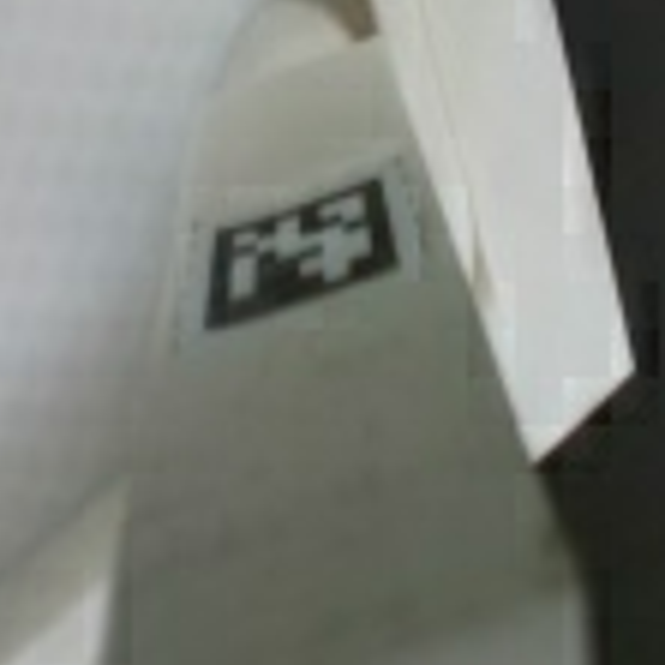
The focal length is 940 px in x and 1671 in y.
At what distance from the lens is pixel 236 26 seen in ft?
0.60

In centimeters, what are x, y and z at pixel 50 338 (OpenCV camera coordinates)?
(-5.7, 0.1, 19.1)

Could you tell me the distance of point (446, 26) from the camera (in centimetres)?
16.2

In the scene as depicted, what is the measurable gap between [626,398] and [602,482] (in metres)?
0.01

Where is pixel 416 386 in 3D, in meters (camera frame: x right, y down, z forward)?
(0.007, 0.002, 0.075)

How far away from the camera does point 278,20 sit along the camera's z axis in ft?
0.58

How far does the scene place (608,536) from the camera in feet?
0.71

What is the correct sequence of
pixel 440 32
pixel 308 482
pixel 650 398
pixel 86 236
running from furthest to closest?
1. pixel 650 398
2. pixel 86 236
3. pixel 440 32
4. pixel 308 482

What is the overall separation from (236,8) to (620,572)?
0.11 meters

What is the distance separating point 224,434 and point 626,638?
0.551ft

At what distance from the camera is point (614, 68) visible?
19.5cm

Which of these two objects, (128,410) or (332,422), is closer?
(332,422)

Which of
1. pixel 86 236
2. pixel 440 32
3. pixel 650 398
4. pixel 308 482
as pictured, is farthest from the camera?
pixel 650 398

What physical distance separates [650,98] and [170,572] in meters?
0.16

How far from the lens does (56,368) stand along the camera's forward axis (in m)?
0.19

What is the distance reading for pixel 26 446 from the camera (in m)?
0.20

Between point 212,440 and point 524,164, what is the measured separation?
10.4 centimetres

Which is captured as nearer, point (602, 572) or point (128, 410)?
point (128, 410)

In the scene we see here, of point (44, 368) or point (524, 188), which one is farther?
point (44, 368)

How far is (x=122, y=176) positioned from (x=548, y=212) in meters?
0.08

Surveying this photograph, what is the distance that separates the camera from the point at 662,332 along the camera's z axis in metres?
0.21

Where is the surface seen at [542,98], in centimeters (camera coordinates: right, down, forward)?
(3.7, -2.3, 16.7)

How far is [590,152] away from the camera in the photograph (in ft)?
0.65
